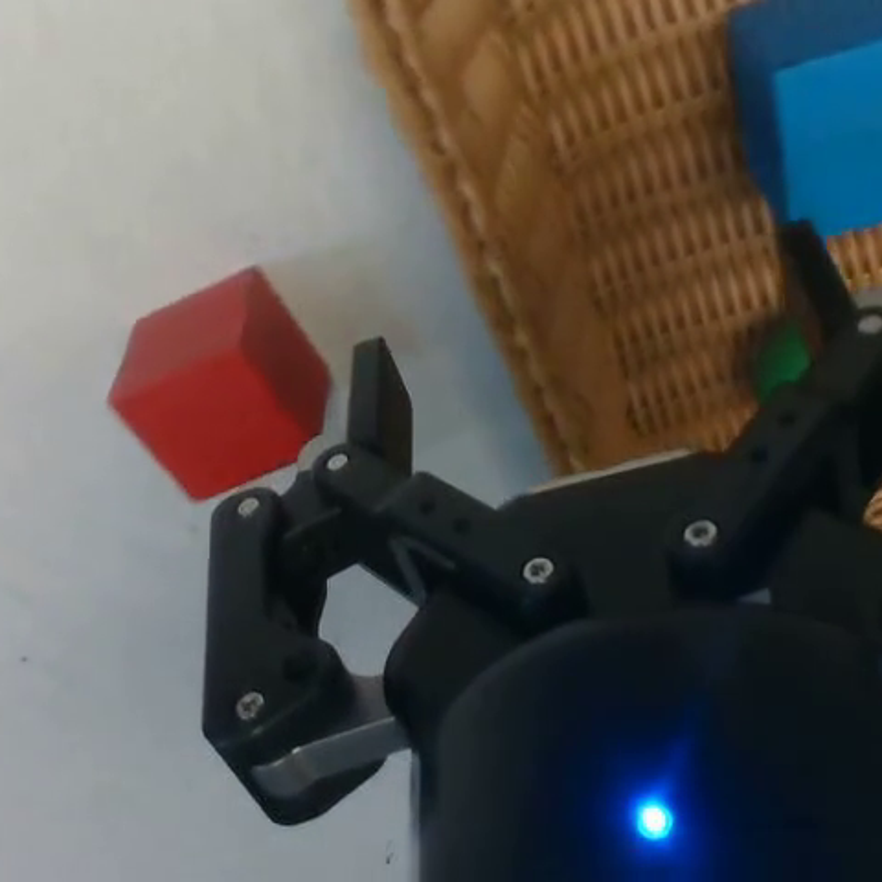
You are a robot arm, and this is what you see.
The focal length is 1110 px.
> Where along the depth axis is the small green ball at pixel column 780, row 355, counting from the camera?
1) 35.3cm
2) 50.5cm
1
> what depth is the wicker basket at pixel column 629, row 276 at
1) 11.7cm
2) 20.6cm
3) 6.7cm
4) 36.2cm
4
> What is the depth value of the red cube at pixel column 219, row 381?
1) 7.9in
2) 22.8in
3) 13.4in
3
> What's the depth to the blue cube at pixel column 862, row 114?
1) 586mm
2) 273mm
2
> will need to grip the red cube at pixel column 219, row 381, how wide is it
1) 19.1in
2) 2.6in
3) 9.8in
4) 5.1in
2
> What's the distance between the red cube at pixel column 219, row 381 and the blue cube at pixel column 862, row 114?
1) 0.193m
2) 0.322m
1
